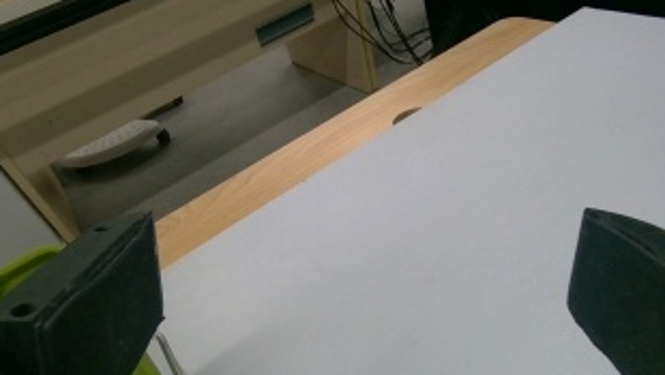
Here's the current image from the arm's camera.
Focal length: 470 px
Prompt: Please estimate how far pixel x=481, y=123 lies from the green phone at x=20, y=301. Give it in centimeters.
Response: The distance is about 40.9 centimeters.

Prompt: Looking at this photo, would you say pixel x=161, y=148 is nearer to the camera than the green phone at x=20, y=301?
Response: No.

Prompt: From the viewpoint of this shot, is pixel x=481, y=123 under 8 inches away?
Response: No.

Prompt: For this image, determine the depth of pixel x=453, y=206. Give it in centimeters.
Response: Approximately 35.0 centimeters.

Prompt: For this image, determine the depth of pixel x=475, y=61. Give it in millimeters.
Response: The camera is 552 millimeters from pixel x=475, y=61.

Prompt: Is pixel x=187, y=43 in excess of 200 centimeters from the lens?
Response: No.

